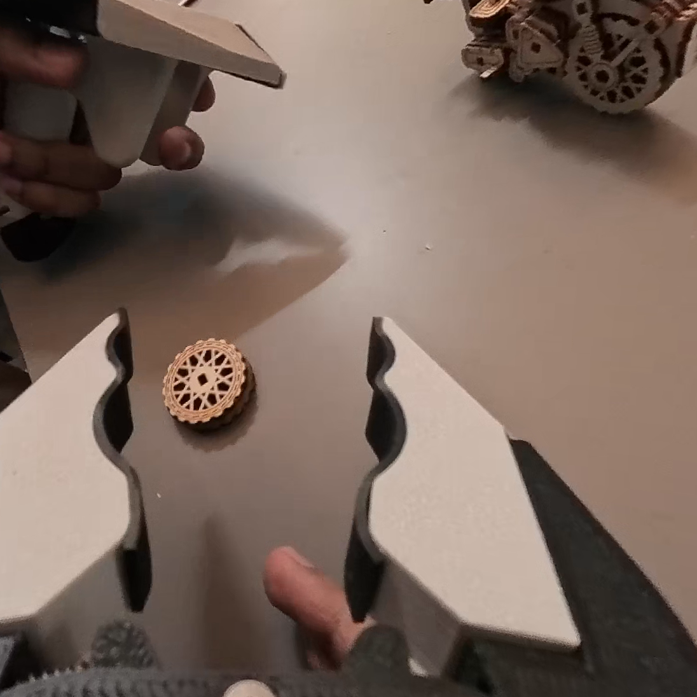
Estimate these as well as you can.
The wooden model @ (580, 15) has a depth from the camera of 183 mm.
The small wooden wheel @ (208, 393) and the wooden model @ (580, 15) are 172 mm apart.
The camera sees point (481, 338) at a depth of 176 mm.
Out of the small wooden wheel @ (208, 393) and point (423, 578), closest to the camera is point (423, 578).
